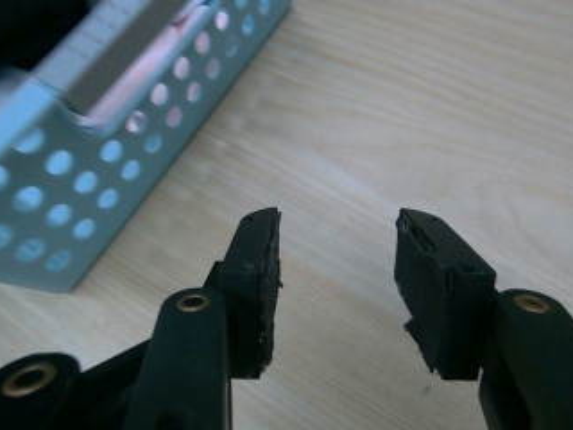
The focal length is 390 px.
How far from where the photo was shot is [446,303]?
0.071m

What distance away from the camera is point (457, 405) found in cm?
13.7

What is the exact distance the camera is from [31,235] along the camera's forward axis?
0.450 feet

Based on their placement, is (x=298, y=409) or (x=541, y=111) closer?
(x=298, y=409)

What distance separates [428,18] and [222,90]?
0.385ft

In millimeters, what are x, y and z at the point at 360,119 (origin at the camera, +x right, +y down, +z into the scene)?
(36, -46, 187)

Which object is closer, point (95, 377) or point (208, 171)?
point (95, 377)

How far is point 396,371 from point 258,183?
0.322 feet

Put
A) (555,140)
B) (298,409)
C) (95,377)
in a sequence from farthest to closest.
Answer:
(555,140), (298,409), (95,377)

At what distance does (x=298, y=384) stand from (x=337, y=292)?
0.124 ft

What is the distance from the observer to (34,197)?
0.131 m

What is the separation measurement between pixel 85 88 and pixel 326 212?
102mm

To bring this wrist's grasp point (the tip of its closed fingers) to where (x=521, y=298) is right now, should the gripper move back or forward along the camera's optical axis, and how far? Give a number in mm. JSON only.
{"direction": "back", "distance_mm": 44}

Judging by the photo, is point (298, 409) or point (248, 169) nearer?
point (298, 409)

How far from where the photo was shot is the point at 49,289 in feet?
0.518

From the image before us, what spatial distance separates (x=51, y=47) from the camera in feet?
0.601

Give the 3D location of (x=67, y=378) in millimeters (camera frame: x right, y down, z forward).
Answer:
(-31, 23, 57)

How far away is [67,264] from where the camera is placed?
0.159m

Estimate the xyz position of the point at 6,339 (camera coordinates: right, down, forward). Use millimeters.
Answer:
(-118, 52, 168)

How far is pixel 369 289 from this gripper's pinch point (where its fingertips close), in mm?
55

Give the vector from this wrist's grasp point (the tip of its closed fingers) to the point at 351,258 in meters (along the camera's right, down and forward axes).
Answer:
(0.014, 0.012, 0.050)

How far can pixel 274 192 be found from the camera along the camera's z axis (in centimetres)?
17.8

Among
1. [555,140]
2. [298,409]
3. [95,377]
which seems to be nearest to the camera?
[95,377]

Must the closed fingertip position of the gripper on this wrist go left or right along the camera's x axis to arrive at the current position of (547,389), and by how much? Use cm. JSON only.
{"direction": "right", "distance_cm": 2.0}

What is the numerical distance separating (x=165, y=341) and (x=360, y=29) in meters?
0.200

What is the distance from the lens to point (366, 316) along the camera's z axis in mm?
153
